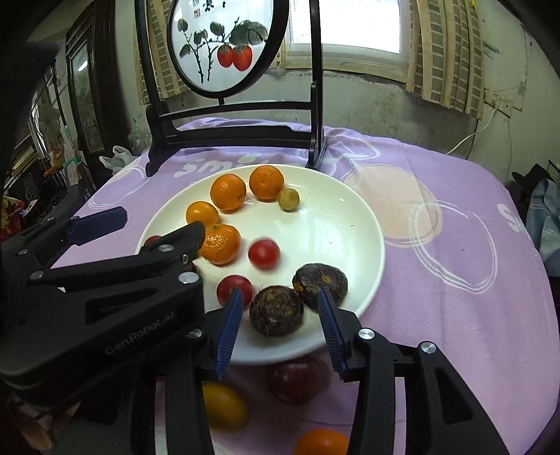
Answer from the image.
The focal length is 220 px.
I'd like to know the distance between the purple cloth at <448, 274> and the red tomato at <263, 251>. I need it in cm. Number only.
19.8
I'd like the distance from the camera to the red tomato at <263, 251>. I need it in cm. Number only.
19.3
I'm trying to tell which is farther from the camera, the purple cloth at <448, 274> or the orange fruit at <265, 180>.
orange fruit
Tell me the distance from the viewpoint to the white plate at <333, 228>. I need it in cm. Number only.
23.7
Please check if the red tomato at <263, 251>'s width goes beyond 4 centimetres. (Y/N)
N
